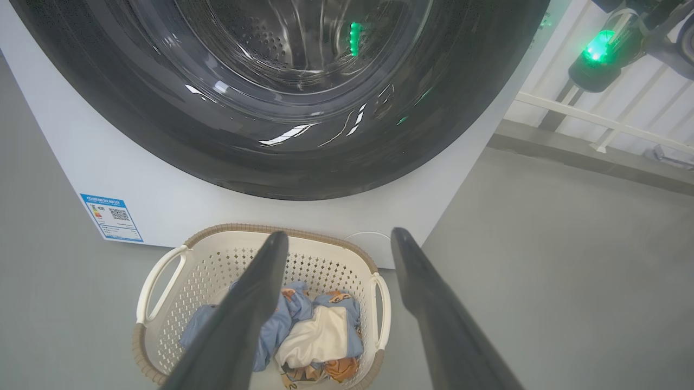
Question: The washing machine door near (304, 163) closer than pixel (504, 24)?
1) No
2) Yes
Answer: 1)

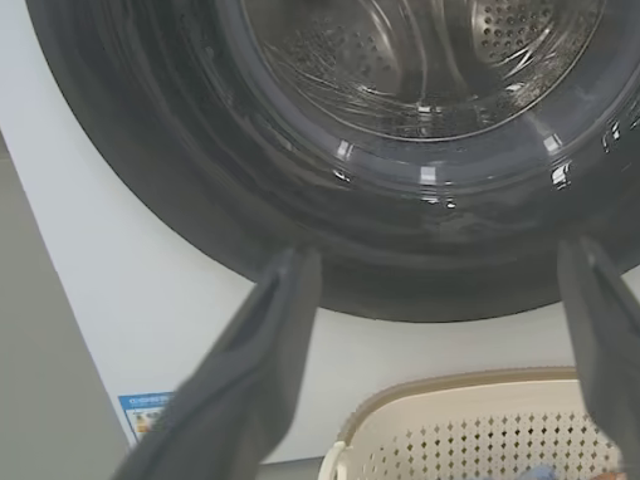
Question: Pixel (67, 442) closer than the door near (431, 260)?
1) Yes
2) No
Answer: 2)

